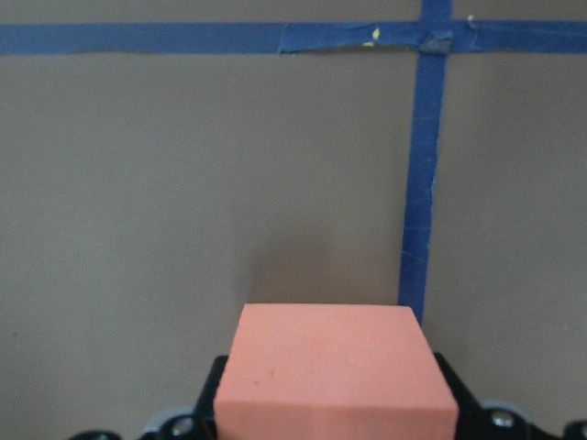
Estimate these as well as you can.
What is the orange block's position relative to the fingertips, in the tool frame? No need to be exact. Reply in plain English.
6 mm left, 23 mm up and 46 mm back from the fingertips.
